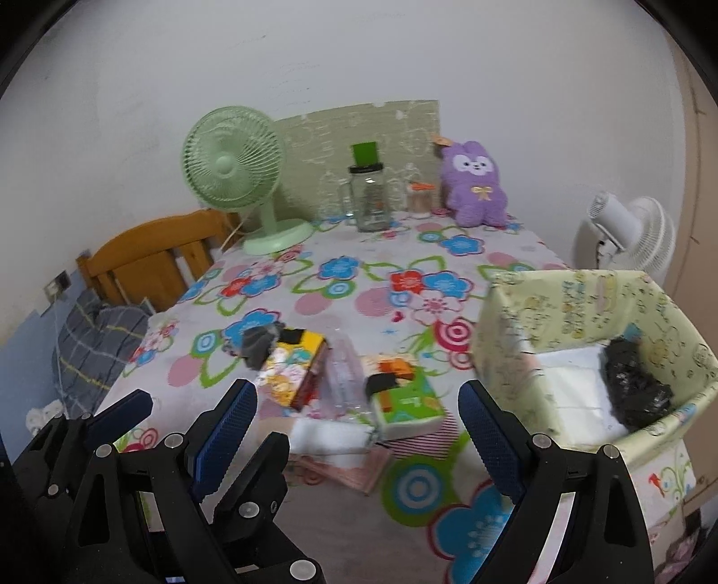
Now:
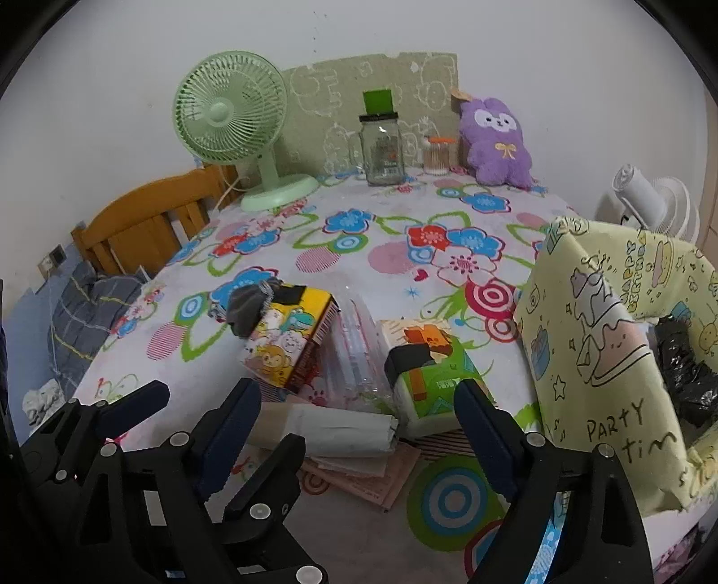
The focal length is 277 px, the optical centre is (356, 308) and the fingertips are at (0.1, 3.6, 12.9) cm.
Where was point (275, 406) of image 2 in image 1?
[281, 419]
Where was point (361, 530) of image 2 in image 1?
[347, 510]
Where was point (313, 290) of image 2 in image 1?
[311, 333]
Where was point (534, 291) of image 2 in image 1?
[481, 329]
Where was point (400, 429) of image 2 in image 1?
[375, 435]
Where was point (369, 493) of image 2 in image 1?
[353, 482]
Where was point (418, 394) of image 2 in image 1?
[385, 408]
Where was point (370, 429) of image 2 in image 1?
[352, 434]
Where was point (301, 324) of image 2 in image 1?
[302, 359]
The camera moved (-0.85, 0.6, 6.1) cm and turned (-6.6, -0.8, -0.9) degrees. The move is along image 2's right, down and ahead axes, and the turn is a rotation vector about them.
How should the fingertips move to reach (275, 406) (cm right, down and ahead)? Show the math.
Match in image 1: (281, 419)
Lens distortion: too large to triangulate
Depth: about 15.4 cm
Right of the camera: about -4.9 cm
Down from the camera: about 5.9 cm
Offset = (right, down, depth) - fingertips = (-4.9, 5.9, 15.4) - (0.1, 3.6, 12.9) = (-5.0, 2.3, 2.5) cm
Would the fingertips close on that exact spot? no
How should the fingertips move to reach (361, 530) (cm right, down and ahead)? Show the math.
Match in image 1: (347, 510)
Lens distortion: too large to triangulate
Depth: about 11.2 cm
Right of the camera: about 0.3 cm
Down from the camera: about 11.8 cm
Offset = (right, down, depth) - fingertips = (0.3, 11.8, 11.2) - (0.1, 3.6, 12.9) = (0.2, 8.2, -1.7) cm
Would the fingertips close on that exact spot? no
